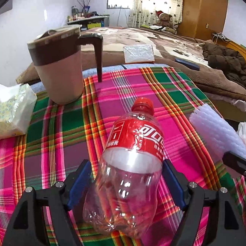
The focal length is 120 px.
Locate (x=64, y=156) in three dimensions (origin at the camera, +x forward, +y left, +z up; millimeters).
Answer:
(139, 79, -44)

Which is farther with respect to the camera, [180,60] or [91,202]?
[180,60]

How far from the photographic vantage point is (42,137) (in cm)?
15.3

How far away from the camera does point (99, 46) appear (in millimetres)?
147

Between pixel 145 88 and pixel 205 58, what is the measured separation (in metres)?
0.970

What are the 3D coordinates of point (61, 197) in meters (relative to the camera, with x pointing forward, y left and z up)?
(0.059, 0.042, -0.049)

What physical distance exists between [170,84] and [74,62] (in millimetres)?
207

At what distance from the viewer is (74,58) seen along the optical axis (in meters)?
0.141

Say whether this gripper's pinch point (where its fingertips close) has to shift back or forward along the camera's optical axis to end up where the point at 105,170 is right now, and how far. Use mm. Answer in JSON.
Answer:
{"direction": "back", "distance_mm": 41}

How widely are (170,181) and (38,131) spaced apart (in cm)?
20.2

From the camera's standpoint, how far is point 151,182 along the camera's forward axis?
82mm

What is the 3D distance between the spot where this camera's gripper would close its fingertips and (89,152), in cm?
5.0

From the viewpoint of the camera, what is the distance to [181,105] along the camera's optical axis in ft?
0.669

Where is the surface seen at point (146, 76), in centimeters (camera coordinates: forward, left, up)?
(25.2, -5.3, 10.9)

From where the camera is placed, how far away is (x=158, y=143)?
0.323 ft

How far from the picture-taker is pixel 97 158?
0.456 ft

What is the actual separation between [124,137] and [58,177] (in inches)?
4.03

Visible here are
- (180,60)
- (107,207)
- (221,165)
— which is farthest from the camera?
(180,60)

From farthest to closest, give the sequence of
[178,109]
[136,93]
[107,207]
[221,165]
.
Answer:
[136,93]
[178,109]
[221,165]
[107,207]

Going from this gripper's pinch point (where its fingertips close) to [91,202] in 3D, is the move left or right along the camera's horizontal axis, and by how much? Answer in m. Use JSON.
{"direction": "left", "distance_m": 0.028}

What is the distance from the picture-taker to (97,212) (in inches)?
2.61

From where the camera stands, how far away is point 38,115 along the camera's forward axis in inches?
7.10

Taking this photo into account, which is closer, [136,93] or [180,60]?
[136,93]

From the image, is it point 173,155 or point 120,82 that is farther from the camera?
point 120,82

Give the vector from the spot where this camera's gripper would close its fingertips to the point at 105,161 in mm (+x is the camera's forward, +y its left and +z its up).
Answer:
(-37, 17, 12)

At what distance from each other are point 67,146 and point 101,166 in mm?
81
